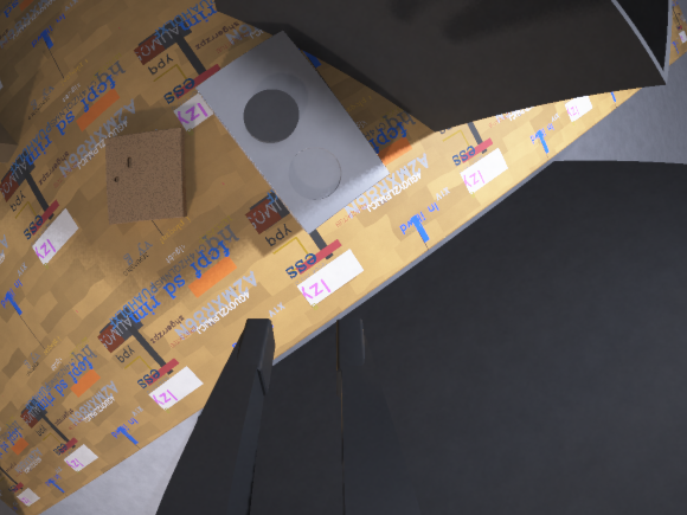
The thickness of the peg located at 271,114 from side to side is 4.1 centimeters.
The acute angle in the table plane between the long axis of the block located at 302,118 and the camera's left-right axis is 54 degrees.
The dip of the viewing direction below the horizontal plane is 73 degrees.
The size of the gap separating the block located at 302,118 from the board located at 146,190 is 2.8 centimeters.
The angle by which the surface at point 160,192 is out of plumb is 90 degrees.
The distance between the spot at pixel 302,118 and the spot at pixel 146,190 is 14.1 centimeters.
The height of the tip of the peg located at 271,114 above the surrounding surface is 0.8 centimeters.
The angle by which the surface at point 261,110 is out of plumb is 90 degrees.
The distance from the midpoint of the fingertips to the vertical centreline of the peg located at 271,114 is 10.5 centimeters.
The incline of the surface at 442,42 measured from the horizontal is 90 degrees.
